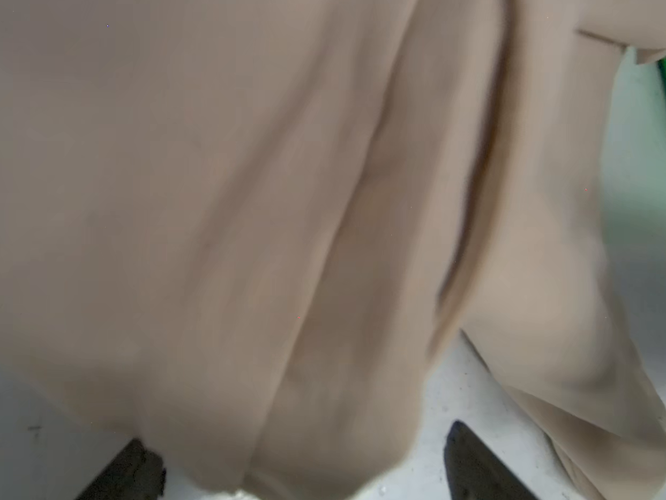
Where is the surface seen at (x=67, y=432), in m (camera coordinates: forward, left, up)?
(0.096, 0.074, -0.047)

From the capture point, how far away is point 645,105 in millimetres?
341

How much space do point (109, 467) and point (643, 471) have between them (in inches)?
8.79

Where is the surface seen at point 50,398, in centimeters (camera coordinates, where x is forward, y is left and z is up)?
(9.4, 7.8, -3.8)

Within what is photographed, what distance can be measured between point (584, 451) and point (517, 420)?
0.091 ft

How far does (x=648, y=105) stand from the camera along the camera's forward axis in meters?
0.344

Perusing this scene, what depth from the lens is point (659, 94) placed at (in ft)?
1.187

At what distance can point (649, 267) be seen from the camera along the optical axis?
30.5 cm

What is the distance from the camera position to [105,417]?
97 mm

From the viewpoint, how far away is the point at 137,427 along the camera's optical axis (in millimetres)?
98

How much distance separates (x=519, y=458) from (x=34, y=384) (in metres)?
0.214

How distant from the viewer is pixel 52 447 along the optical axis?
0.094 metres

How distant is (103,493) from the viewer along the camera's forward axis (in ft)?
0.226

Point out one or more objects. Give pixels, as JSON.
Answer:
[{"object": "beige shorts", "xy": [180, 169]}]
